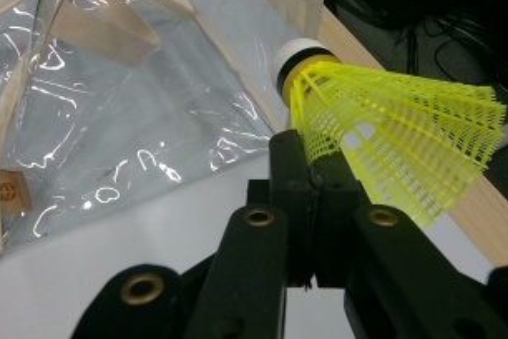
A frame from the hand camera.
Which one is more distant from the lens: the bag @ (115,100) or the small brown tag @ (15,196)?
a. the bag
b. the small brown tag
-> a
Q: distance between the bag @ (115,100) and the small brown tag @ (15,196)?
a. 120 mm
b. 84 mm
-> a
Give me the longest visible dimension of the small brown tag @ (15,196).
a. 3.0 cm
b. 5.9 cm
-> a
